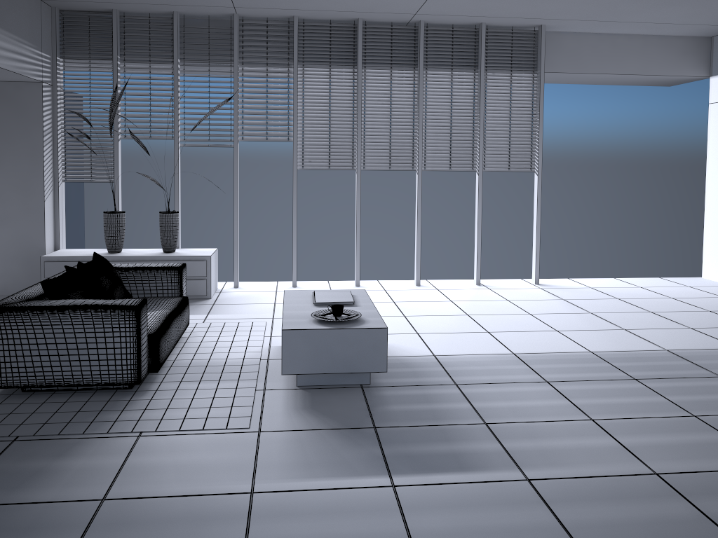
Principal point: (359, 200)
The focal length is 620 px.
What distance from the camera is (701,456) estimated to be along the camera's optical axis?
2.98 metres

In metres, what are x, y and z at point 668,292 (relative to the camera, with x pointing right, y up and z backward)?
(3.49, -1.04, -6.96)

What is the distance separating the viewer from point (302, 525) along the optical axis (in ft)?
7.77

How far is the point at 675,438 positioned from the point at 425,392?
1365mm

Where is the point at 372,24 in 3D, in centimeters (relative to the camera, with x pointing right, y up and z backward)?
(16, 202, -712)

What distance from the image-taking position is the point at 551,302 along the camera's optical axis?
21.0ft

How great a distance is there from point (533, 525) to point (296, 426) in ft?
4.39

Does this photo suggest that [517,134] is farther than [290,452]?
Yes

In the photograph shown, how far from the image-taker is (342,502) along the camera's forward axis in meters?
2.53

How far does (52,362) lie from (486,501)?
256cm

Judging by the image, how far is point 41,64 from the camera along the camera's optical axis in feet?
20.9

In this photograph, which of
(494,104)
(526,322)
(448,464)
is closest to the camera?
(448,464)

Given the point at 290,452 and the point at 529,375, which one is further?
the point at 529,375

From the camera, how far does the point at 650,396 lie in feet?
12.3

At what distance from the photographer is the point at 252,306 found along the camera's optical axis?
19.9ft

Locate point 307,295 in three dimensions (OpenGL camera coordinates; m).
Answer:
(-0.39, -0.73, -4.72)

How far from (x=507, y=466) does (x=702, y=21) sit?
612 centimetres

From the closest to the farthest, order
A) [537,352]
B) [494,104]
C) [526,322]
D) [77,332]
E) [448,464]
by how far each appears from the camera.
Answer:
[448,464]
[77,332]
[537,352]
[526,322]
[494,104]

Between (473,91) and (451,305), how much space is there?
2619 millimetres

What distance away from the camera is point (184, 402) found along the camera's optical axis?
358 cm

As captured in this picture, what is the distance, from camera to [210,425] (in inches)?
129

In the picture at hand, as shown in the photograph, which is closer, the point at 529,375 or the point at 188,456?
the point at 188,456

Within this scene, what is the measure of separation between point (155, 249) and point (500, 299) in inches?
148
